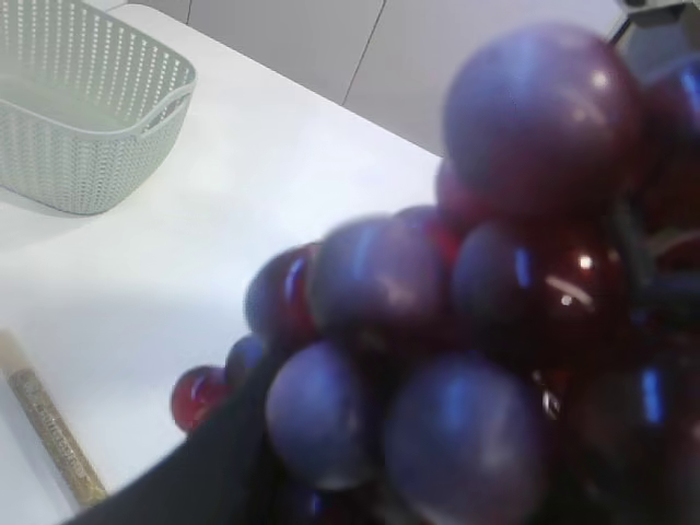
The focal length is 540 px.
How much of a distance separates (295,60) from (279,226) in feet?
2.492

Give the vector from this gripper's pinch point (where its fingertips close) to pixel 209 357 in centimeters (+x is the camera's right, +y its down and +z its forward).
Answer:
(-10.1, 4.7, 25.6)

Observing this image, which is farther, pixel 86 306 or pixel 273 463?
pixel 86 306

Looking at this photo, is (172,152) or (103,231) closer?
(103,231)

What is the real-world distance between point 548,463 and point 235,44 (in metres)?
1.231

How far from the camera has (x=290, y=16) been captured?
109.7 cm

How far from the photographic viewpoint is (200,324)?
392 mm

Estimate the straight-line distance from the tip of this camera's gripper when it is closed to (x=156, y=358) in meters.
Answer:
0.279

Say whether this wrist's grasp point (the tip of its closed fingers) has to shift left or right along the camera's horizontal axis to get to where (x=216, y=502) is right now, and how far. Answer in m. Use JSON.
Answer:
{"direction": "left", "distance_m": 0.018}

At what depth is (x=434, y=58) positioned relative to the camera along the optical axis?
1.048 m

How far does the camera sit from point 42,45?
483mm

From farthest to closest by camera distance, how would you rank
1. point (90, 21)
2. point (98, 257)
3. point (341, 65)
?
point (341, 65)
point (90, 21)
point (98, 257)

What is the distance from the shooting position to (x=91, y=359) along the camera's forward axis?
34.5 centimetres

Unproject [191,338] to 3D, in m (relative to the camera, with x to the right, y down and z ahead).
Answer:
(-0.112, 0.067, 0.382)

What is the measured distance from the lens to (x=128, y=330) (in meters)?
0.368

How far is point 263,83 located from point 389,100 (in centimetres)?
52.7

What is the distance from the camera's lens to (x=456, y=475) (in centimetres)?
6.6

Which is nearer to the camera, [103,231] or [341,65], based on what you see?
[103,231]

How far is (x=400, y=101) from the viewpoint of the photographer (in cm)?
112.6

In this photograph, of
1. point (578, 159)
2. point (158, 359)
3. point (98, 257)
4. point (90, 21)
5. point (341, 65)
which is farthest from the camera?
point (341, 65)

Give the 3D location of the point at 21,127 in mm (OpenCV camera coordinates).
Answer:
(-210, -75, 347)

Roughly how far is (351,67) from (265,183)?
0.676m

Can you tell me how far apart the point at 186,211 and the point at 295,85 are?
0.285 m

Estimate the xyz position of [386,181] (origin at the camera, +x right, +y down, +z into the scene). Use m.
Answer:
(0.041, -0.072, 0.611)

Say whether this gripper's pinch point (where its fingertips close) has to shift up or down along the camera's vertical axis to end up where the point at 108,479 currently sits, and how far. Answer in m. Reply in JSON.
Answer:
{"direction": "down", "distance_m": 0.099}

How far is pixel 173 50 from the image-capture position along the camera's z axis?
0.445 m

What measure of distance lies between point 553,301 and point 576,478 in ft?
0.074
